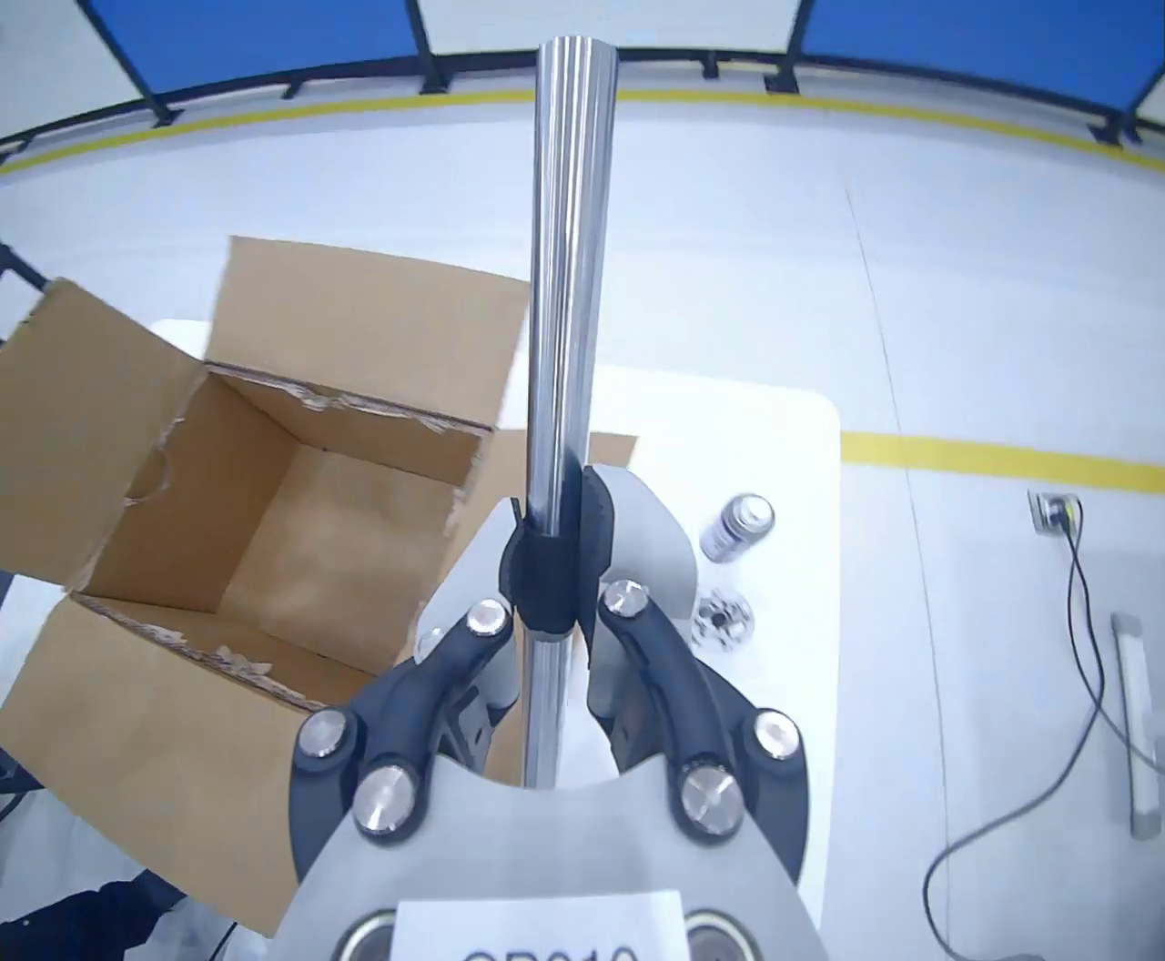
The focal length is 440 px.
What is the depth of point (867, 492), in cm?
107.5
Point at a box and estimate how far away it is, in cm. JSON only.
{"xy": [248, 525], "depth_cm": 49.6}
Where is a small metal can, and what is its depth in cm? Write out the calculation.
Position in the image: (746, 519)
Opposite edges: (720, 511), (753, 545)
Size in the image = sqrt((753 - 720)^2 + (545 - 511)^2) = 47 px
Actual size: about 4.2 cm
Distance from the camera = focal length * actual size / size in the image = 440 * 4.2 / 47 = 39.3 cm
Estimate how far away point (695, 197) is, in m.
1.505
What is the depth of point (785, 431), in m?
0.509
